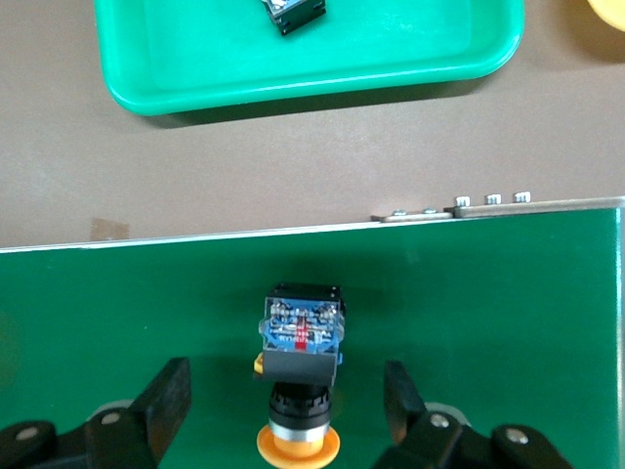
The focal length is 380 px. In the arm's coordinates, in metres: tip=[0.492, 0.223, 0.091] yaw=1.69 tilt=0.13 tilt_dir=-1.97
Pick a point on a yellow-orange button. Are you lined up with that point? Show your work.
Yellow-orange button: at (299, 451)
Spot straight below the gripper: (290, 373)
Gap right in the image ≈ 0.006 m
Gap up in the image ≈ -0.027 m
Image right, in the arm's axes = (cos(yaw), sin(yaw)) = (cos(1.69), sin(1.69)) = (-0.119, 0.993)
Image up, in the arm's axes = (-sin(yaw), cos(yaw)) = (-0.993, -0.119)
Move = gap right * image right + gap up * image up = 0.006 * (-0.119, 0.993) + (-0.027) * (-0.993, -0.119) = (0.026, 0.009) m
Goal = tip + move = (0.492, 0.223) + (0.026, 0.009) = (0.518, 0.232) m
Length of the move = sqrt(0.026^2 + 0.009^2) = 0.028 m
Lined up (within 0.02 m)? 0.028 >= 0.02, so no
